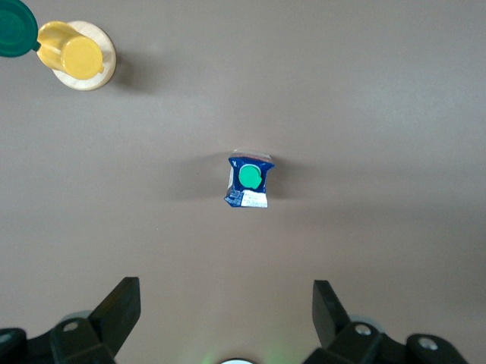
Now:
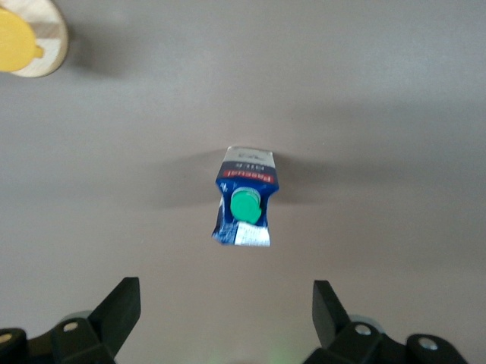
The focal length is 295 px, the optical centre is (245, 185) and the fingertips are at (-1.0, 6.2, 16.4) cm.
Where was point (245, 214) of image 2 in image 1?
[250, 182]
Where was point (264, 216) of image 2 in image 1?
[263, 184]
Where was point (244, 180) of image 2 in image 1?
[249, 159]
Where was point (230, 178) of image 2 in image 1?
[239, 157]
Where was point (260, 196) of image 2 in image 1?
[261, 171]
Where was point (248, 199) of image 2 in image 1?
[252, 171]
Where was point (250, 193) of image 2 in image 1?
[254, 167]
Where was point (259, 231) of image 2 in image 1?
[259, 196]
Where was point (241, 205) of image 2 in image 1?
[247, 175]
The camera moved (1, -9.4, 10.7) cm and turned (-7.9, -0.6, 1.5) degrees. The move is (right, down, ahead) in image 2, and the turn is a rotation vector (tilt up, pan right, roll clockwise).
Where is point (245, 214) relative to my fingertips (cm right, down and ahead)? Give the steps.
Match in image 1: (250, 182)
Lens distortion: small
With the camera's turn undone = (250, 182) rotated by (7.9, 0.6, -1.5) degrees = (253, 141)
Parallax in y = 141 - 214 = -73 px
Pixels from centre = 141 - 185 = -44 px
Depth = (focal length × move down - pixels from centre × move ahead) / parallax = (295 × (-9.4) - (-44) × 10.7) / (-73) = (-2773 - (-470.8)) / (-73) = -2302.2 / (-73) = 31.5 cm
Right of the camera = (x - centre x) × depth / focal length = (245 - 245) × 31.5 / 295 = 0.0 cm
Down from the camera = (y - centre y) × depth / focal length = (214 - 185) × 31.5 / 295 = 3.1 cm
From the fingertips = (right, down, depth) - fingertips = (0.0, 3.1, 31.5) - (-1.0, 6.2, 16.4) = (1.0, -3.1, 15.1) cm
Would closing now pinch that exact spot? no
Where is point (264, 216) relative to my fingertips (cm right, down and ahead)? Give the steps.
Match in image 1: (263, 184)
Lens distortion: small
With the camera's turn undone = (263, 184) rotated by (7.9, 0.6, -1.5) degrees = (266, 143)
Parallax in y = 143 - 216 = -73 px
Pixels from centre = 143 - 185 = -42 px
Depth = (focal length × move down - pixels from centre × move ahead) / parallax = (295 × (-9.4) - (-42) × 10.7) / (-73) = (-2773 - (-449.4)) / (-73) = -2323.6 / (-73) = 31.8 cm
Right of the camera = (x - centre x) × depth / focal length = (264 - 245) × 31.8 / 295 = 2.0 cm
Down from the camera = (y - centre y) × depth / focal length = (216 - 185) × 31.8 / 295 = 3.3 cm
From the fingertips = (right, down, depth) - fingertips = (2.0, 3.3, 31.8) - (-1.0, 6.2, 16.4) = (3.0, -2.9, 15.4) cm
Would closing now pinch that exact spot? no
